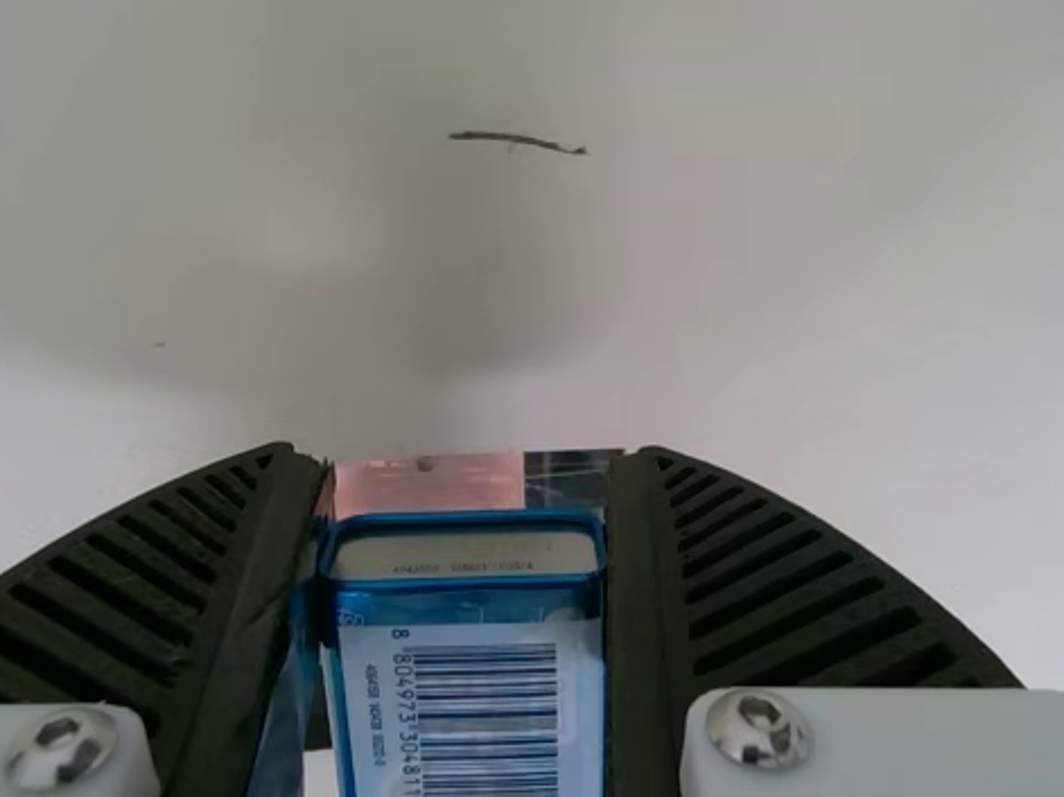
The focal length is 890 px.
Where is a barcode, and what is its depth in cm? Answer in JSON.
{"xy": [489, 694], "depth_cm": 11.3}
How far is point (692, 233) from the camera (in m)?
0.157
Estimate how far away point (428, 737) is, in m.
0.114
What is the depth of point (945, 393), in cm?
17.5
